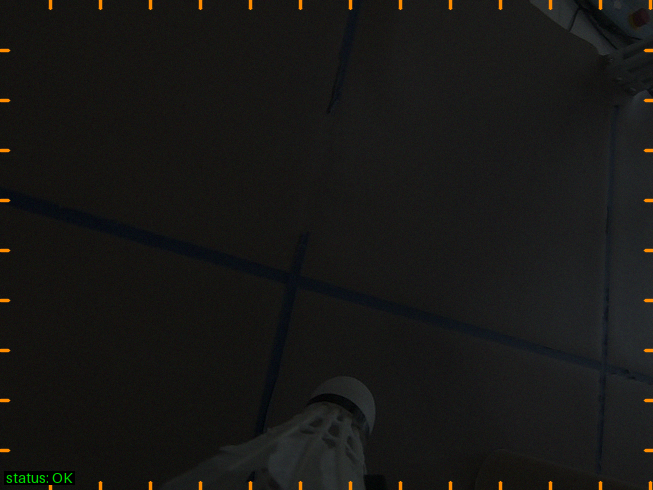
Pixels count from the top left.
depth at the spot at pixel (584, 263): 55.1 cm
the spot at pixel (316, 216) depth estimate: 39.2 cm
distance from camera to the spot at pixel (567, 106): 57.6 cm
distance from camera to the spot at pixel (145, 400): 31.3 cm
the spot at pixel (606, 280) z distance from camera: 56.7 cm
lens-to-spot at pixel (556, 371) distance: 50.4 cm
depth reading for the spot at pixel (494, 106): 51.3 cm
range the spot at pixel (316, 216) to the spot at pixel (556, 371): 31.4 cm
